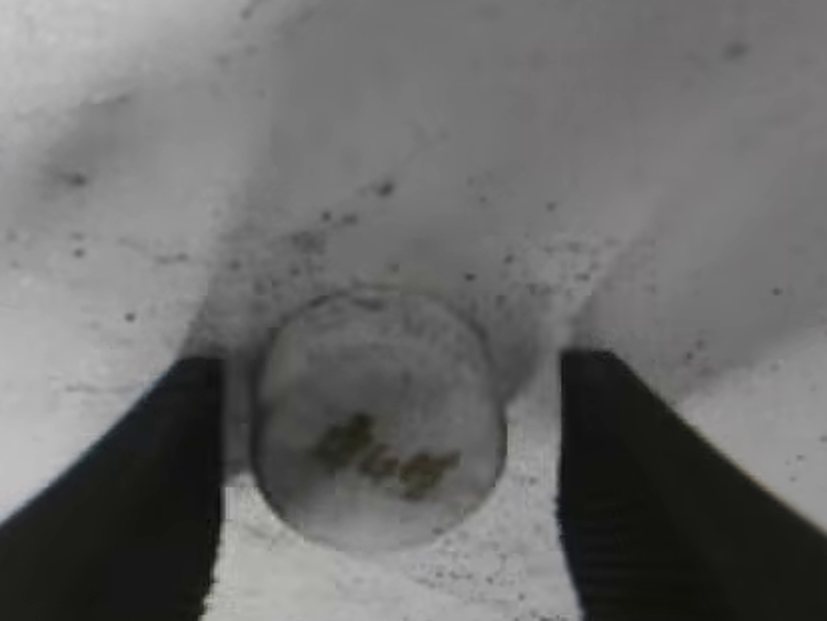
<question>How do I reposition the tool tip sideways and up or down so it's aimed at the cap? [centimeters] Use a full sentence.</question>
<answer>Centering the claw on the cap means moving it 0.2 cm to the left and 1.2 cm up.</answer>
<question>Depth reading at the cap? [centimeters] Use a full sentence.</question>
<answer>The cap lies at roughly 10.4 cm from the camera.</answer>
